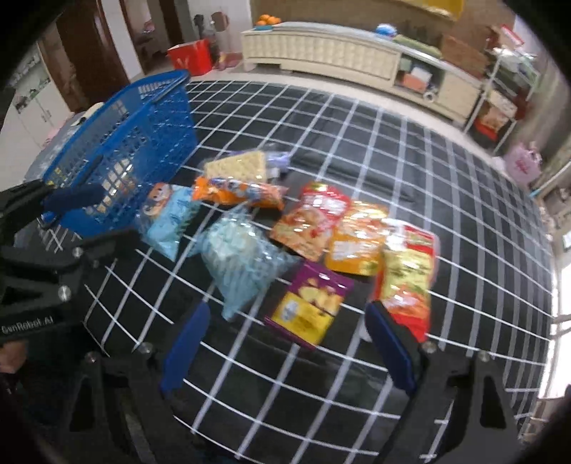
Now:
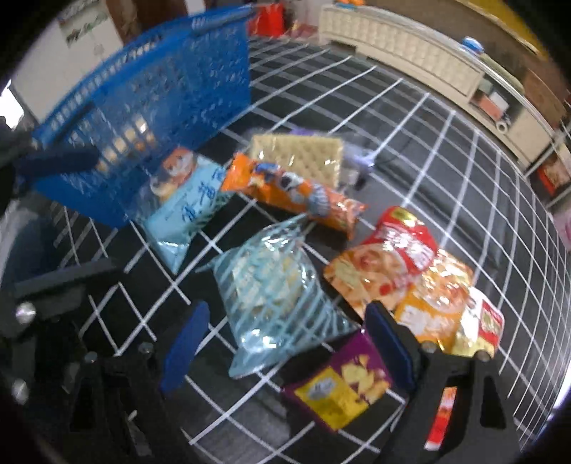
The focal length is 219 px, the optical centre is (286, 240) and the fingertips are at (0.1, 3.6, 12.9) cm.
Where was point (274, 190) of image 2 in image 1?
[225, 192]
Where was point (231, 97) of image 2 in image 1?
[184, 141]
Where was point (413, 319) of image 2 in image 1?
[342, 249]
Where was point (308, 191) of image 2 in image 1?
[245, 187]
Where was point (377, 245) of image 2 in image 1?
[301, 208]
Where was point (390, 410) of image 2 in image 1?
[354, 321]
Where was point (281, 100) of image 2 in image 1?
[220, 133]
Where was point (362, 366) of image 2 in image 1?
[313, 286]
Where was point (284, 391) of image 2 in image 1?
[264, 320]
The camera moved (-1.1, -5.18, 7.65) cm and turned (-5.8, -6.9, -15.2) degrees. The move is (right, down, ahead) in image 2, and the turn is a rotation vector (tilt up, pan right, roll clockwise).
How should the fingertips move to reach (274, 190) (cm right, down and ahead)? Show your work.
Same point in image 1: (225, 192)
Lens distortion: too large to triangulate
Depth by eye ≈ 14.6 cm
Right of the camera = (x − centre x) × depth / focal length = (274 − 286) × 14.6 / 219 = -0.8 cm
Down from the camera = (y − centre y) × depth / focal length = (190 − 240) × 14.6 / 219 = -3.3 cm
From the fingertips = (right, down, depth) − fingertips = (-0.8, -3.3, 14.6) − (0.1, 3.6, 12.9) = (-0.9, -6.9, 1.7) cm
Would the fingertips close on that exact spot? no
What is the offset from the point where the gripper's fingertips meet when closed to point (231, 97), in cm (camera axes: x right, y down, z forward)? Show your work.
Same point in image 1: (184, 141)
Lens distortion: too large to triangulate
Depth by eye ≈ 18.4 cm
Right of the camera ≈ -5.6 cm
Down from the camera ≈ -14.6 cm
From the fingertips = (right, down, depth) − fingertips = (-5.6, -14.6, 18.4) − (0.1, 3.6, 12.9) = (-5.7, -18.2, 5.5) cm
Would the fingertips close on that exact spot? no
